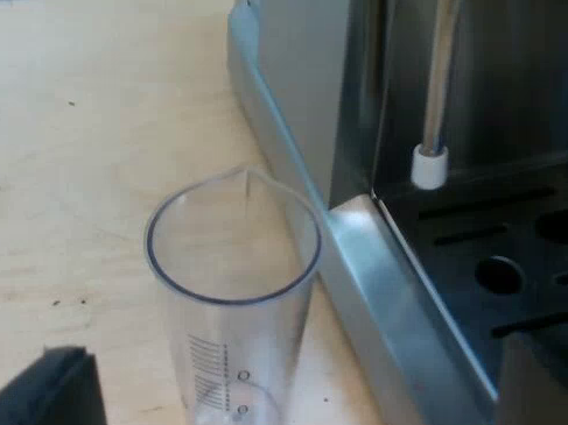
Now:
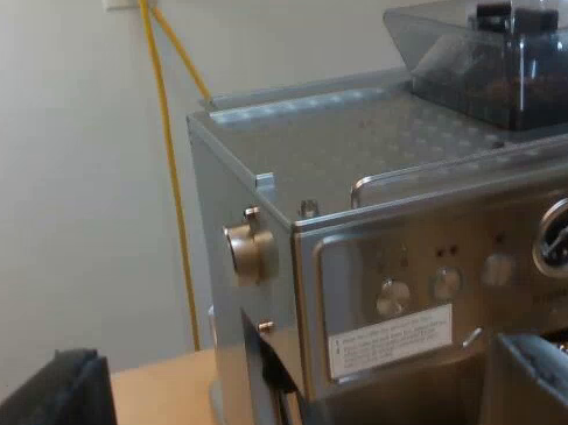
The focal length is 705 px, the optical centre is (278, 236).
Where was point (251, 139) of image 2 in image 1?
out of view
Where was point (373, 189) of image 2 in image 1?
out of view
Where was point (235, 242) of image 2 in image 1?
out of view
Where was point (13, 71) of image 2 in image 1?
out of view
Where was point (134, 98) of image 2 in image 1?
out of view
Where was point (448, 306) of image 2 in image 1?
out of view
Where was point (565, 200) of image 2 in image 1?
out of view
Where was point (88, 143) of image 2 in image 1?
out of view
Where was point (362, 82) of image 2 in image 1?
out of view
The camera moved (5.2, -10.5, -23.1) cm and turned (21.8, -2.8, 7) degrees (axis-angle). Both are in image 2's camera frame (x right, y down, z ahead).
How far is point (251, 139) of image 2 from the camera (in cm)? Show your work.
Match in image 1: out of view, so can't triangulate
Depth ≈ 44.6 cm
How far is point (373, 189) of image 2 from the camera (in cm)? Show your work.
Match in image 1: out of view, so can't triangulate
Depth ≈ 33.8 cm
